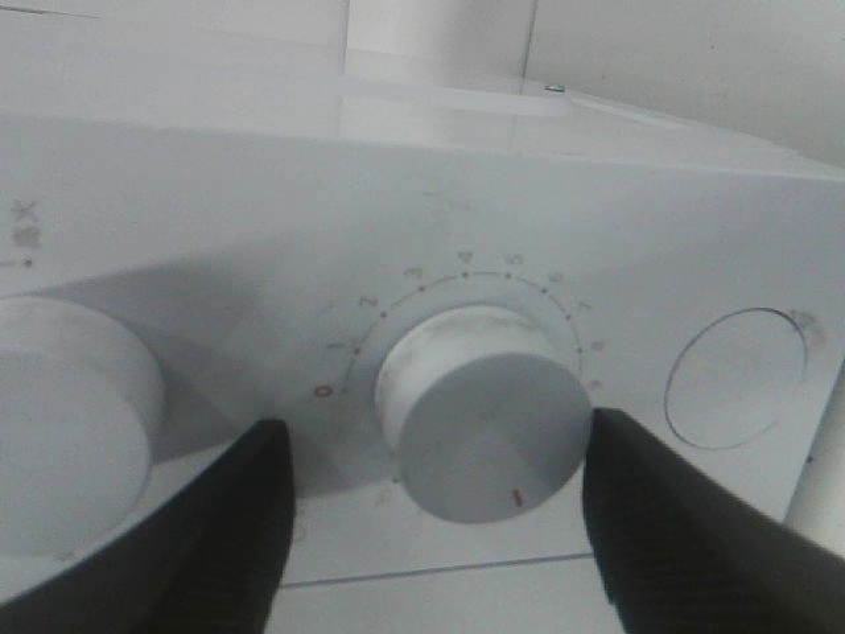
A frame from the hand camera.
**Would pushing the round button located at 736,377 to the right, as seen from the camera, move it toward the white dial?**
No

**If the white dial were in the middle of the frame, which direction, left or right, would the camera turn to put the round button located at 736,377 there instead?**
Right

